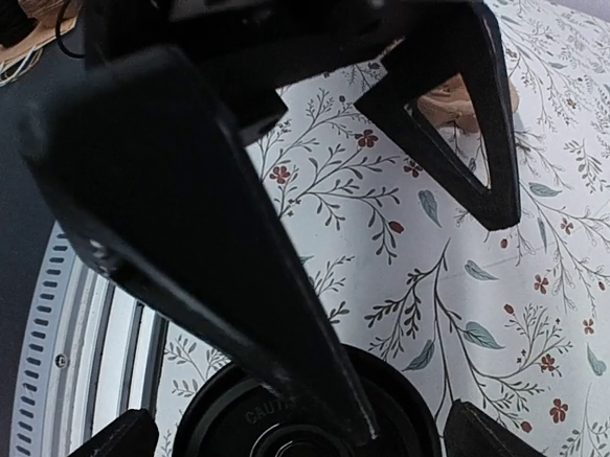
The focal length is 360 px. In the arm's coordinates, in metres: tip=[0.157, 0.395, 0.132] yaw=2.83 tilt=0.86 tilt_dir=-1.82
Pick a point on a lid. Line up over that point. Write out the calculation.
Lid: at (271, 449)
Where the gripper would land: (299, 429)
Error right in the image ≈ -0.010 m
Error up in the image ≈ -0.006 m
Image right, in the arm's axes = (cos(yaw), sin(yaw)) = (cos(2.83), sin(2.83)) = (-0.952, 0.307)
Image up, in the arm's axes = (-sin(yaw), cos(yaw)) = (-0.307, -0.952)
Move = error right × image right + error up × image up = -0.010 × (-0.952, 0.307) + (-0.006) × (-0.307, -0.952) = (0.011, 0.003) m
New position = tip + move = (0.157, 0.395) + (0.011, 0.003) = (0.168, 0.398) m
Length of the move = √(0.011² + 0.003²) = 0.011 m
Lined up already (within 0.02 m)? 0.011 < 0.02, so yes
